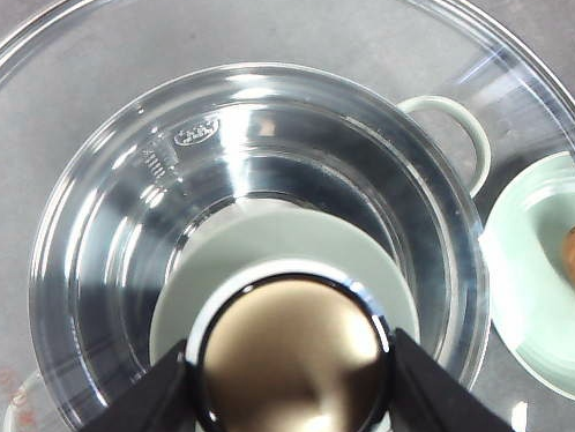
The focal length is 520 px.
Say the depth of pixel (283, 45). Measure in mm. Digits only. 453
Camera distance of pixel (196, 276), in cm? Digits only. 13.1
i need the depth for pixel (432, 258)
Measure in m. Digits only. 0.290
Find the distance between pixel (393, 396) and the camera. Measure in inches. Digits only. 4.2
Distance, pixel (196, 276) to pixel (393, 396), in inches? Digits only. 2.2
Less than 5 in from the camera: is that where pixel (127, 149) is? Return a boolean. False
